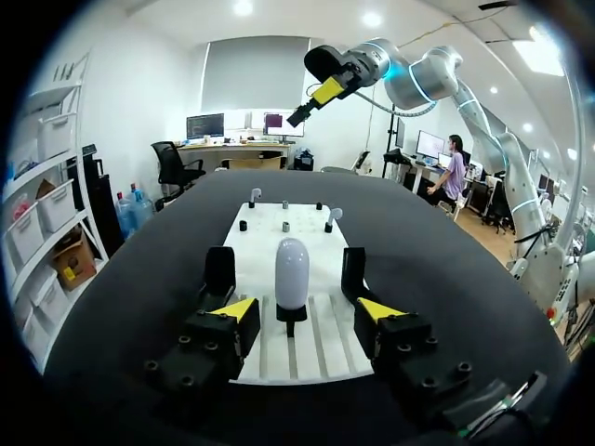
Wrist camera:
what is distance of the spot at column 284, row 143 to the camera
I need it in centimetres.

218.6 cm.

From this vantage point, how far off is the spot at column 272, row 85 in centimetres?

226.9 cm.

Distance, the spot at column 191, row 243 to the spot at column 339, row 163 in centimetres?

286.1 cm.

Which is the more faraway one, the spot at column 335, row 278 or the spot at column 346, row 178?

The spot at column 346, row 178.

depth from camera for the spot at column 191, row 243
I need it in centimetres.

23.2 cm.

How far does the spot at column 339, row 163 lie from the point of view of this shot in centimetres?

283.5 cm.

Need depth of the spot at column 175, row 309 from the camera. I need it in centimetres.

13.9 cm.

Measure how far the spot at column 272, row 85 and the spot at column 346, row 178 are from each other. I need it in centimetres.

257.6 cm.

